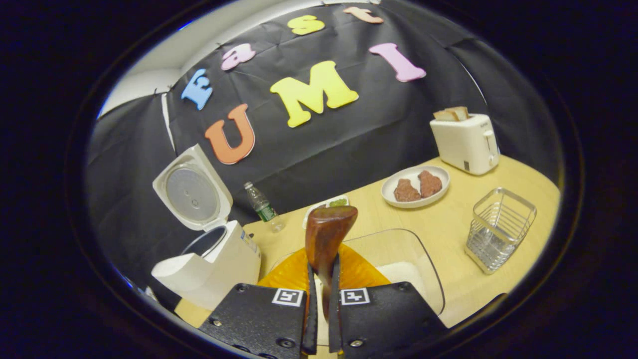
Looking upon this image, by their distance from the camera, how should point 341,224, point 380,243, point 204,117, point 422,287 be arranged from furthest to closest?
point 204,117 → point 380,243 → point 422,287 → point 341,224

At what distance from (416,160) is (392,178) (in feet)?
0.859

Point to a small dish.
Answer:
(326, 204)

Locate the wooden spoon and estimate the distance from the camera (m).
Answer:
(326, 235), 0.090 m

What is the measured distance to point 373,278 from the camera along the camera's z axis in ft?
0.259

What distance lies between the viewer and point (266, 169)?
2.493 ft

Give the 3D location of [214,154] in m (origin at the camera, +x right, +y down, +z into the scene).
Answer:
(-0.618, -0.184, 0.762)

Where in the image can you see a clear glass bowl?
(423, 265)

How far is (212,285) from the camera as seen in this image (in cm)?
16.2

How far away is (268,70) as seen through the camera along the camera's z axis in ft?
2.012

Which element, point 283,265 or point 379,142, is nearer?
point 283,265

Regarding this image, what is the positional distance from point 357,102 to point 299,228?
625 mm

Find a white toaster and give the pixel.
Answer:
[466,142]

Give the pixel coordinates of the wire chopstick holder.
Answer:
(498, 230)

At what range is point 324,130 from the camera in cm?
67.9

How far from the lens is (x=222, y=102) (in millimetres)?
668

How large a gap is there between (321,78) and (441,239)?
2.647 ft

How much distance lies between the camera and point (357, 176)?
2.348 ft

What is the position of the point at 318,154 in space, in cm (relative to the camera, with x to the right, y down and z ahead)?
(-1.4, -14.7, 71.3)

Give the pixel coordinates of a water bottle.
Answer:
(261, 205)

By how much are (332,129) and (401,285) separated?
69.4 cm

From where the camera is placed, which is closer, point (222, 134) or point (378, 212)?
point (378, 212)

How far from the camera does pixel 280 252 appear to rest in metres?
0.421
